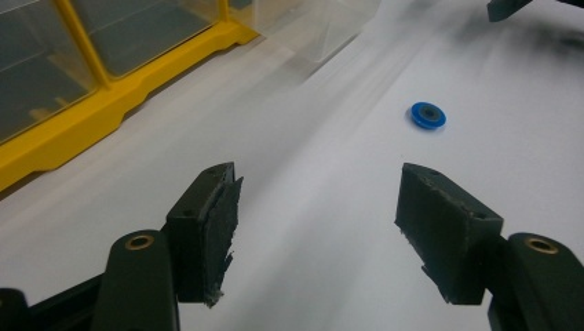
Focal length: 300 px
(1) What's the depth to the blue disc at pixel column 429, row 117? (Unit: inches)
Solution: 9.7
